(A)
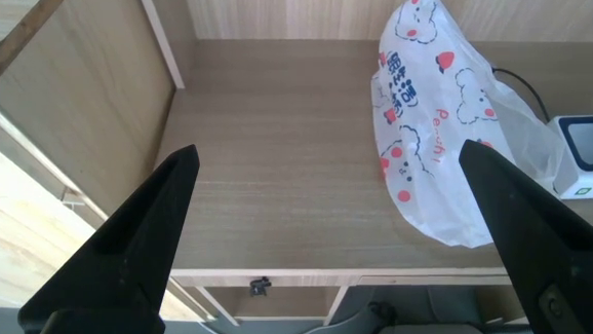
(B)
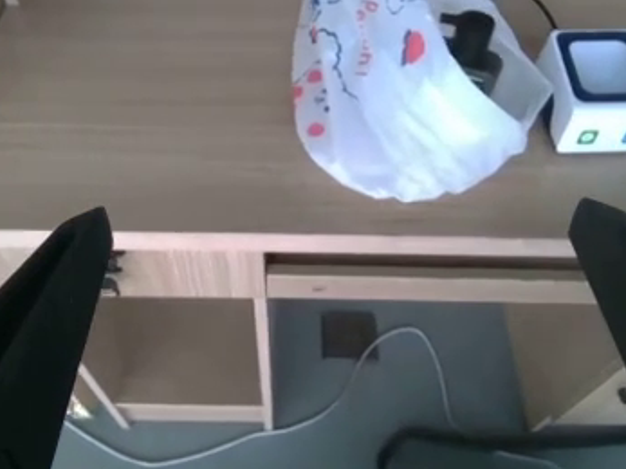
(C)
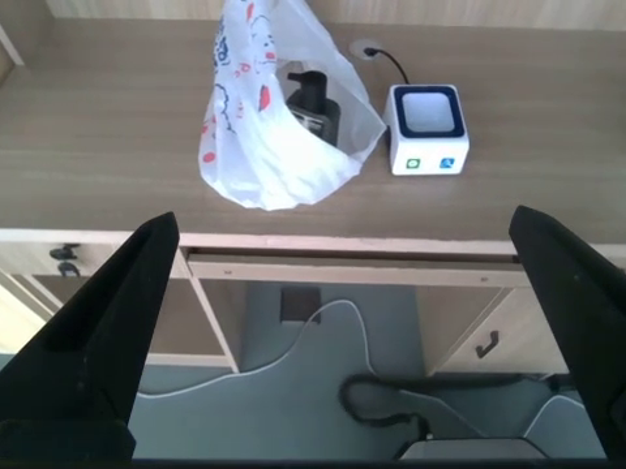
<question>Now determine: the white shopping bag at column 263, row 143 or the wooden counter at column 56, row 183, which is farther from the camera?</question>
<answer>The wooden counter.</answer>
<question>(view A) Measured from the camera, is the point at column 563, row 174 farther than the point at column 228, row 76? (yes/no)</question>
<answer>No.</answer>
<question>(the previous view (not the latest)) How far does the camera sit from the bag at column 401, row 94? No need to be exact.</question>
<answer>48 cm.</answer>
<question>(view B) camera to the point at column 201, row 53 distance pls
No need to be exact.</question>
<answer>65 cm.</answer>
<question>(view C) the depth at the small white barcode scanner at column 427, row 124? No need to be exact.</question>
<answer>55 cm.</answer>
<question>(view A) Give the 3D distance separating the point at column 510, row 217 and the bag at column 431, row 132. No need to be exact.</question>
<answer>36 cm.</answer>
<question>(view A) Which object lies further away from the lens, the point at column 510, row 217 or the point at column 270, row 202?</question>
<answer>The point at column 270, row 202.</answer>
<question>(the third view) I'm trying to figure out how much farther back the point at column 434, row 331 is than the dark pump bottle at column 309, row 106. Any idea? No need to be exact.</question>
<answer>57 cm.</answer>
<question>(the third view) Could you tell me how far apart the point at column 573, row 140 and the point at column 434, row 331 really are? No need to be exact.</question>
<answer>57 cm.</answer>
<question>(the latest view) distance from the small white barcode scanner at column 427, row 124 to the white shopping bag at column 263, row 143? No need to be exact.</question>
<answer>22 cm.</answer>
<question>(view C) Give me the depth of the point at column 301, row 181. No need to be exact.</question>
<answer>49 cm.</answer>
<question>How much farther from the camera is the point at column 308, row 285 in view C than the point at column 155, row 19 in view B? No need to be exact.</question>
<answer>59 cm.</answer>
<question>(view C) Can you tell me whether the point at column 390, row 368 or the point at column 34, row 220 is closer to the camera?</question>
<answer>The point at column 34, row 220.</answer>
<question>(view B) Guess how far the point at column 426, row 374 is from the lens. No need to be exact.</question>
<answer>121 cm.</answer>
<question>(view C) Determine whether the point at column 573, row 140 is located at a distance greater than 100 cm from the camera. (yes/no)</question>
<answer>No.</answer>
